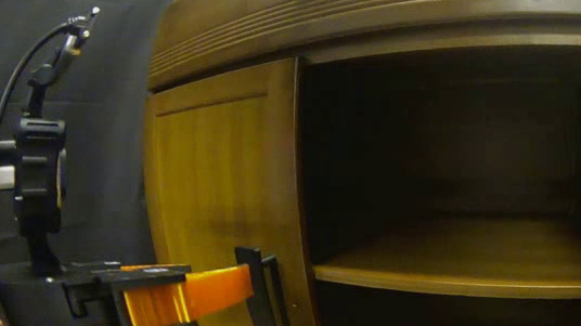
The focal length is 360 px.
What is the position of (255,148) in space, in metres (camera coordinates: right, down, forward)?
(-0.034, -0.015, 0.330)

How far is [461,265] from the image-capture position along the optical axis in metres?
0.28

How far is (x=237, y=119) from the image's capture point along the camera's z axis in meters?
0.34

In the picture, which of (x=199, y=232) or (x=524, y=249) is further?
(x=199, y=232)

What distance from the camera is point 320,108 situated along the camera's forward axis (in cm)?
33.6

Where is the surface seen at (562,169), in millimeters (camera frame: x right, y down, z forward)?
(426, 4, 429)

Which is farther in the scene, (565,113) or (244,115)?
(565,113)

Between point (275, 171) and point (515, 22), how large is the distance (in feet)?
0.79

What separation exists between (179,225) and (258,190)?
15.1 cm

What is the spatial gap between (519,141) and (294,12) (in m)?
0.43

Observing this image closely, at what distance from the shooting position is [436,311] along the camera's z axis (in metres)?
0.56

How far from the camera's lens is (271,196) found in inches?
12.69

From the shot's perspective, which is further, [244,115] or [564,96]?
[564,96]

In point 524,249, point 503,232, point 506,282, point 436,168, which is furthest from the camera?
point 436,168

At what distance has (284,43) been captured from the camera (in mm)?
307

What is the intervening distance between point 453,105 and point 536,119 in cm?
14.5

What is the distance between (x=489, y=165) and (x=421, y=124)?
5.72 inches

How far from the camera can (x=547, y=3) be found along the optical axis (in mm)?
173

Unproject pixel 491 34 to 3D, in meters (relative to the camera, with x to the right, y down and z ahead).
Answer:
(0.135, -0.113, 0.208)

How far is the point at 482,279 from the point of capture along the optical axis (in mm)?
233

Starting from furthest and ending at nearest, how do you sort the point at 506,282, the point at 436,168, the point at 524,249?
the point at 436,168, the point at 524,249, the point at 506,282

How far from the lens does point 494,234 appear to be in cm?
35.9

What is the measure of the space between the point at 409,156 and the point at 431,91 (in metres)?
0.14
